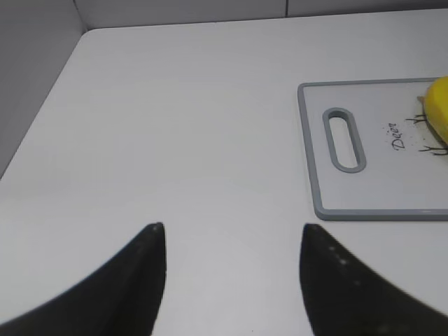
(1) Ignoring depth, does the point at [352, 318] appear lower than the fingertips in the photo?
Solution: Yes.
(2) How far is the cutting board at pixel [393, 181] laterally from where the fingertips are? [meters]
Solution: Right: 0.184 m.
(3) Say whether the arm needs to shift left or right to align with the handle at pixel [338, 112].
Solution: Right.
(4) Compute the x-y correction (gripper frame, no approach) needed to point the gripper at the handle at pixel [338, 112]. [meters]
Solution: Right: 0.148 m / down: 0.033 m.
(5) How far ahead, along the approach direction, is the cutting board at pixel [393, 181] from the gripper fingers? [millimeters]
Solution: ~255 mm.
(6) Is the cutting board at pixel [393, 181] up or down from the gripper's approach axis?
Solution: Down.
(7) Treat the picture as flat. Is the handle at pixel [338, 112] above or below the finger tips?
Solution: Above.
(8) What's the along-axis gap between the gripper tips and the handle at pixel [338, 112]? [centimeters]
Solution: ~35.9 cm.
